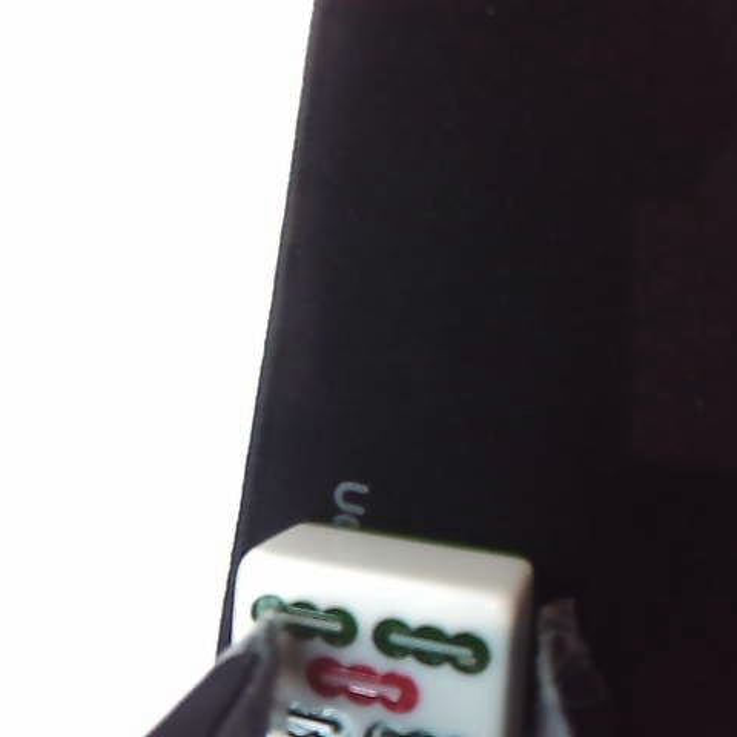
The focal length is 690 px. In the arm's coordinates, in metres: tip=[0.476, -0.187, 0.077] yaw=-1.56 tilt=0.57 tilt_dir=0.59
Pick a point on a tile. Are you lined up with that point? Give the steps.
Tile: pixel (381, 647)
Where the gripper would land: (416, 639)
Error right in the image ≈ -0.005 m
Error up in the image ≈ -0.002 m
Image right, in the arm's axes = (cos(yaw), sin(yaw)) = (cos(-1.56), sin(-1.56)) = (0.011, -1.000)
Image up, in the arm's axes = (-sin(yaw), cos(yaw)) = (1.000, 0.011)
Move = error right * image right + error up * image up = -0.005 * (0.011, -1.000) + (-0.002) * (1.000, 0.011) = (-0.002, 0.005) m
Goal = tip + move = (0.476, -0.187) + (-0.002, 0.005) = (0.474, -0.182) m
Distance to move = sqrt((-0.002)^2 + 0.005^2) = 0.005 m
Lined up (within 0.02 m)? 0.005 < 0.02, so yes
